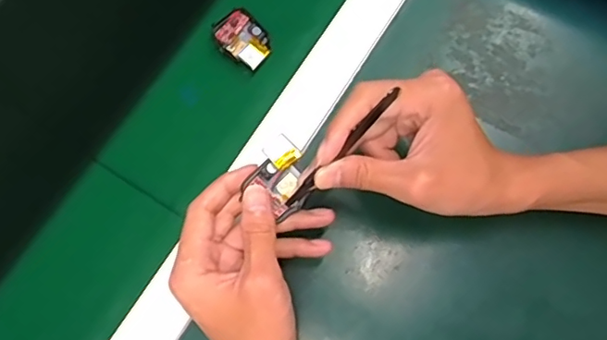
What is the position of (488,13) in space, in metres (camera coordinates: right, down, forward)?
(0.153, -0.130, 0.464)

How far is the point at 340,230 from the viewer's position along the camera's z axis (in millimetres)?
426

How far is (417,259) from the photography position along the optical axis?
1.364 ft

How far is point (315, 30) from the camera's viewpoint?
1.549 ft

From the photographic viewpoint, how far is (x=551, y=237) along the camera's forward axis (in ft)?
1.350

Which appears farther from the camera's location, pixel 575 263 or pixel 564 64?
pixel 564 64

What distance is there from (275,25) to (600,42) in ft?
0.870

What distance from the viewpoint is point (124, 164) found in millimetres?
441

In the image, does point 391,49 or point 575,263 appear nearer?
point 575,263

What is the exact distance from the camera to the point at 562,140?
43.3cm

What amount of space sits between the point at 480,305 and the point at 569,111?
0.554 feet

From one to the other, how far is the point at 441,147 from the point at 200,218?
0.509 feet

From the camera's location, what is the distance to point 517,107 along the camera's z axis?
0.441 meters

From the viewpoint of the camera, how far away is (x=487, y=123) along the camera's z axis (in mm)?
438

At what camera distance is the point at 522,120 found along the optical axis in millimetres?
439

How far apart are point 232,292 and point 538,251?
9.01 inches

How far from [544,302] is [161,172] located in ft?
1.002

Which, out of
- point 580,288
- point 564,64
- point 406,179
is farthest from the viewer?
point 564,64

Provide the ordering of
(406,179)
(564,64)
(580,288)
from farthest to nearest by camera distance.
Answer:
(564,64) → (580,288) → (406,179)

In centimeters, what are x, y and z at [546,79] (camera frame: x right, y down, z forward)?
(19.4, -7.2, 44.6)

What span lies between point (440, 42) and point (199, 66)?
199mm

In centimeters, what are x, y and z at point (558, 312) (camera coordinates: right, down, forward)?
(18.5, 10.4, 40.6)

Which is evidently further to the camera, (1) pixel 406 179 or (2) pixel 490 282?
(2) pixel 490 282
